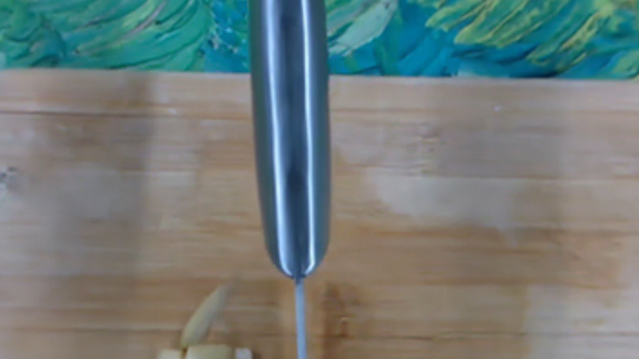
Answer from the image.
Question: Could you tell me how far apart the spot at pixel 445,338 and the spot at pixel 66,31 really are in millimeters? A rough figure will do. Return JSON.
Answer: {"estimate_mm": 159}

Question: How much distance lies between the spot at pixel 487,358 and the spot at pixel 347,185, point to point in millimeters? A rough figure will do. Return JSON.
Answer: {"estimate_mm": 68}

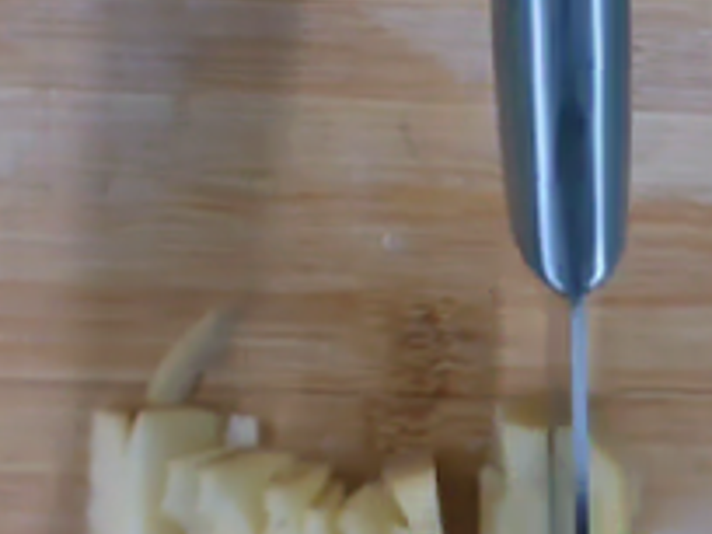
Question: Could you tell me how far apart the spot at pixel 102,5 and the spot at pixel 89,378 really are in millimeters? A rough figure will do. Return JSON.
Answer: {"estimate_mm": 76}

Question: How much distance lies between the spot at pixel 162,410 and the spot at pixel 75,424, point to point in millimeters? A rough figure will do. Return JSON.
Answer: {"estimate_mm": 19}

